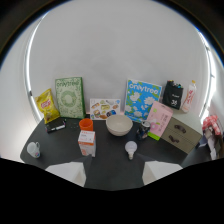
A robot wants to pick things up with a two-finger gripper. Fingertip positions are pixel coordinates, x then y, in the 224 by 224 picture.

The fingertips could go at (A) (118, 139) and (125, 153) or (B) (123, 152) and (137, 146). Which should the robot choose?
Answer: B

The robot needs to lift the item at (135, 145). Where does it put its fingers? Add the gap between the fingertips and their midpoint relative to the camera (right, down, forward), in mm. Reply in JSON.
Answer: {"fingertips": [[125, 153], [137, 147]], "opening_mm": 73, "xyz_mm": [94, 179, 383]}

